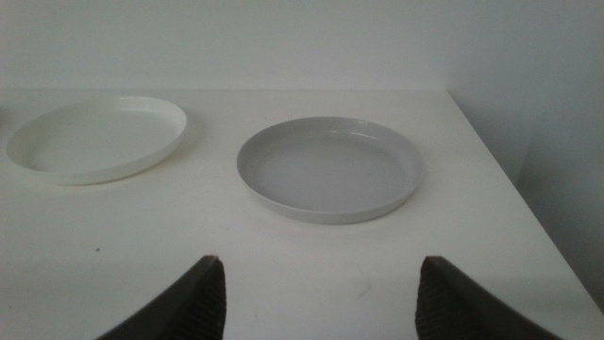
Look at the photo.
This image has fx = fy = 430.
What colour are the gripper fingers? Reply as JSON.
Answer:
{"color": "black"}
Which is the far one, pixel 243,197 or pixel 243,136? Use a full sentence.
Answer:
Comparing pixel 243,136 and pixel 243,197, the more distant object is pixel 243,136.
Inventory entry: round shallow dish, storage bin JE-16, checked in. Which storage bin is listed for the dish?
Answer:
The dish is listed in storage bin JE-16.
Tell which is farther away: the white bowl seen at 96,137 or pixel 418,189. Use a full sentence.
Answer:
From the camera's viewpoint, the farther of the white bowl seen at 96,137 and pixel 418,189 is the white bowl seen at 96,137.
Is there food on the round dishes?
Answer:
No, there is no food on them.
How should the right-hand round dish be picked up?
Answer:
Grip it gently by its raised rim and keep it level.
